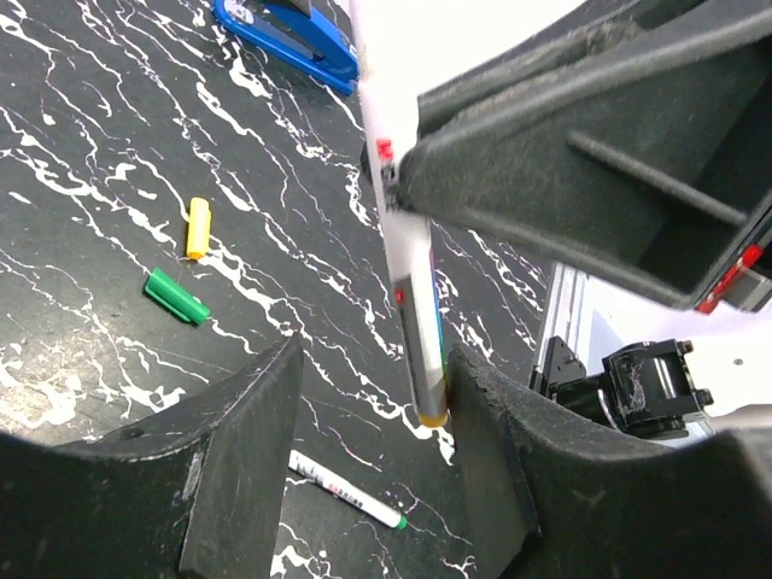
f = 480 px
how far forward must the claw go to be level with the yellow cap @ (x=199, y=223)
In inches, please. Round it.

6 inches

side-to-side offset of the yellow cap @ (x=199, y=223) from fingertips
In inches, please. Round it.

5 inches to the left

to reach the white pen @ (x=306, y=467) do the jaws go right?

No

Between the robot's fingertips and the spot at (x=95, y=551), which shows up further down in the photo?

The spot at (x=95, y=551)

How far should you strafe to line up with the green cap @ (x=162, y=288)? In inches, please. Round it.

5 inches to the left

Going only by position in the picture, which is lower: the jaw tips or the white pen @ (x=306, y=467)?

The white pen @ (x=306, y=467)

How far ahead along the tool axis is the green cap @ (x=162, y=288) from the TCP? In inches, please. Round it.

4 inches

